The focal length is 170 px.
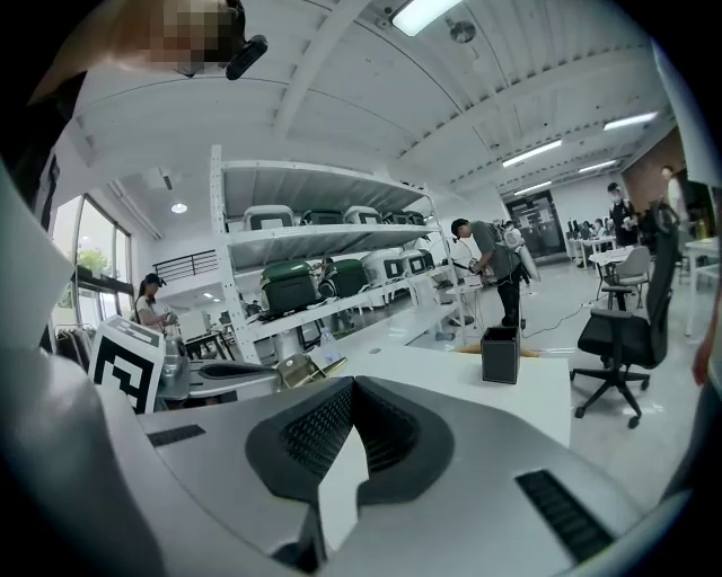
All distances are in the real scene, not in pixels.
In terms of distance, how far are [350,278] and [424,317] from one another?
876mm

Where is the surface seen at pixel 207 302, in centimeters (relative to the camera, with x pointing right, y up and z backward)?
(-509.3, -35.8, -460.6)

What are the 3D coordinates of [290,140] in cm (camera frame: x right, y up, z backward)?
(-66.1, 148.7, -126.6)

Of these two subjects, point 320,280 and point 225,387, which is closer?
point 225,387

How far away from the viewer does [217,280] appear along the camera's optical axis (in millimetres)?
4787

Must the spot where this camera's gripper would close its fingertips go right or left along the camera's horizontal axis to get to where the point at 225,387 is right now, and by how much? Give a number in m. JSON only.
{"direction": "left", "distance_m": 0.122}

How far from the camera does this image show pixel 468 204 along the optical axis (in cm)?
381.8

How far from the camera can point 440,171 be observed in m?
2.713

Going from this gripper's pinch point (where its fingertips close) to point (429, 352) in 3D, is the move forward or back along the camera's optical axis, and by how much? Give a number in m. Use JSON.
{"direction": "forward", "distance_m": 0.499}

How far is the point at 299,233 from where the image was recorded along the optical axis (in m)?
0.766

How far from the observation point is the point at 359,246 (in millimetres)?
1494

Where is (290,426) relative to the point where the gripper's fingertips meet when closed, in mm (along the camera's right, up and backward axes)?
(-20, -1, 52)

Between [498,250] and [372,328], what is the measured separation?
59.55 inches

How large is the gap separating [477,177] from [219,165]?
4.365 meters

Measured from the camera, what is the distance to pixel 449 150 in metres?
2.077

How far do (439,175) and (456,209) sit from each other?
1.644 meters

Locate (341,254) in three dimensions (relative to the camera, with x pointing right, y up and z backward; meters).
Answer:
(-0.156, 0.350, -1.538)

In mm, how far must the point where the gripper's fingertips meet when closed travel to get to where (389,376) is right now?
494

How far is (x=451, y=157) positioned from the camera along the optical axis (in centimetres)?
225.6

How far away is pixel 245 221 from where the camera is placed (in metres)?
0.776

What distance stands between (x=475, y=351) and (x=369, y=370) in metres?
0.431

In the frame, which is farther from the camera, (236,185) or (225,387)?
(236,185)

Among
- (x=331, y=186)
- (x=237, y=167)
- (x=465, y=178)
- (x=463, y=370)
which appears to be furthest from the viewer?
(x=465, y=178)

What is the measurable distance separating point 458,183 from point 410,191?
295.9 cm

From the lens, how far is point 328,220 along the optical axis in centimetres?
104.3

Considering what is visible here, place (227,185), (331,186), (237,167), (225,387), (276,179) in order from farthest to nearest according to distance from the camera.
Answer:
(331,186), (276,179), (227,185), (237,167), (225,387)

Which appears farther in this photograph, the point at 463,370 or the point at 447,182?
the point at 447,182
